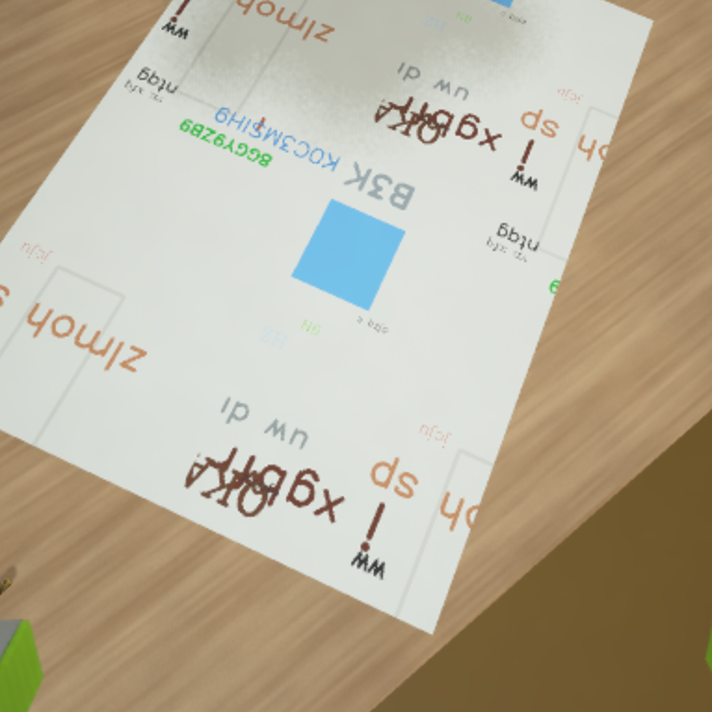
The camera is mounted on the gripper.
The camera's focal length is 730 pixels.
How far away along the pointing direction is the spot at column 62, row 659 from the gripper fingertips? Give it in centimeters. Answer: 10.3
Across and up/down, how far is the spot at column 62, row 659 from where the TCP is pointing? Give it in centimeters. Count right and up as positive. Answer: (-10.0, -12.2)
Estimate the left/right move needed to align the gripper with the sheet of paper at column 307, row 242. Give it in centimeters. Positive means right. Answer: -2.4
